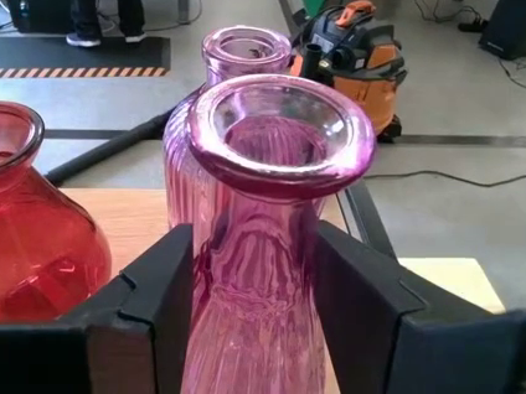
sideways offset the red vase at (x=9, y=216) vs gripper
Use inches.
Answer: left: 3.5 inches
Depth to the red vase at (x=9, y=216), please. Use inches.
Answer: around 5.9 inches
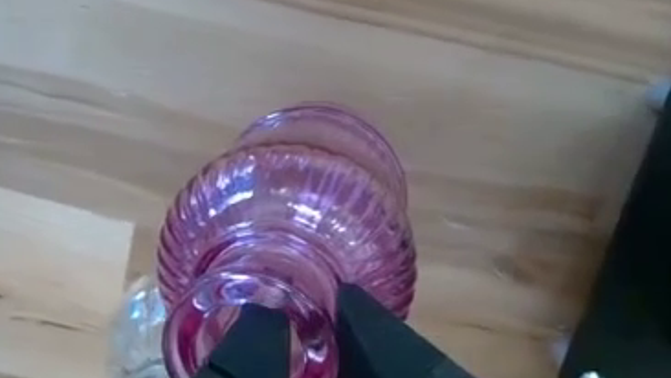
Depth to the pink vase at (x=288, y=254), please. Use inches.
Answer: around 4.3 inches
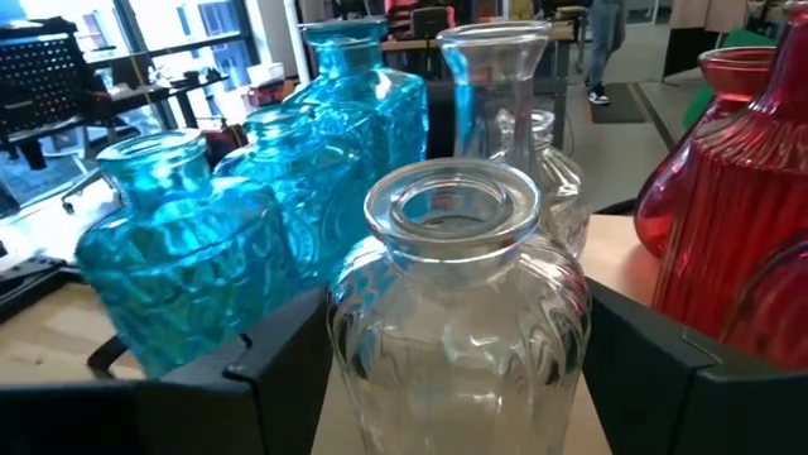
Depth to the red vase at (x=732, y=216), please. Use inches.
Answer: around 5.1 inches
